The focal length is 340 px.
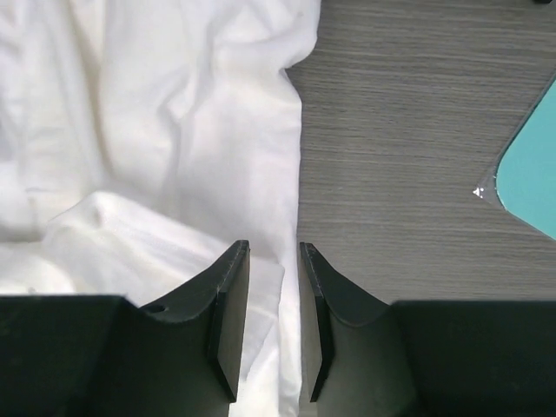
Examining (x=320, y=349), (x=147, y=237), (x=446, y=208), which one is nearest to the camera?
(x=320, y=349)

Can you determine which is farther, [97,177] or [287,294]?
[287,294]

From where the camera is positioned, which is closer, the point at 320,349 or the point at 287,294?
the point at 320,349

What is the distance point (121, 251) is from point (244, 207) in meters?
0.081

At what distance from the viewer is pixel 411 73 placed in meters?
0.234

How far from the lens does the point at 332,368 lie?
63mm

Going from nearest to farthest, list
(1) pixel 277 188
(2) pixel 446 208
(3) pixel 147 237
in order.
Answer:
1. (3) pixel 147 237
2. (1) pixel 277 188
3. (2) pixel 446 208

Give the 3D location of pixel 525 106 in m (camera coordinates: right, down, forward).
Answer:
(0.177, -0.073, 0.243)

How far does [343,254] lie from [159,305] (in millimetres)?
199

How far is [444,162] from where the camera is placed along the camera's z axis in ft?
0.815

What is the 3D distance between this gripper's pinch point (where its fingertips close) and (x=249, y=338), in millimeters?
85

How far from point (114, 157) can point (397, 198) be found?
0.197m

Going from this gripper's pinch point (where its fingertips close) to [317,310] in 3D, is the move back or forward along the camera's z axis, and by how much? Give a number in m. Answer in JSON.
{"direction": "back", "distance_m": 0.074}

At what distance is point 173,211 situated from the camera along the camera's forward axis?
0.222 meters

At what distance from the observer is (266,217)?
0.766ft

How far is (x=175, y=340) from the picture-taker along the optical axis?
0.049m

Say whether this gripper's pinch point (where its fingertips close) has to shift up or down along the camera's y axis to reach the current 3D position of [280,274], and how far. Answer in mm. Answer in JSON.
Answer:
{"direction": "down", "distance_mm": 26}

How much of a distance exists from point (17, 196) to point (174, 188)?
0.323 ft

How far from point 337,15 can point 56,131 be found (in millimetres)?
193

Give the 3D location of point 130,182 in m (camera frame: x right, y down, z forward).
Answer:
(-0.095, -0.017, 0.216)

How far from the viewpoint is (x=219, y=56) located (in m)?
0.201

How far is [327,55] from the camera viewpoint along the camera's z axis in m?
0.229

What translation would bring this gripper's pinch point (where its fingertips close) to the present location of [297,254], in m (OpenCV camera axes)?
(0.016, 0.015, 0.098)

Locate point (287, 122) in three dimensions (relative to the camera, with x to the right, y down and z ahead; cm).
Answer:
(0.6, -5.8, 23.0)

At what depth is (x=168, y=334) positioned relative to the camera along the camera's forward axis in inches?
1.86

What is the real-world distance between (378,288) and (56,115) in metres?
0.252

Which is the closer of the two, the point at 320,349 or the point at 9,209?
the point at 320,349
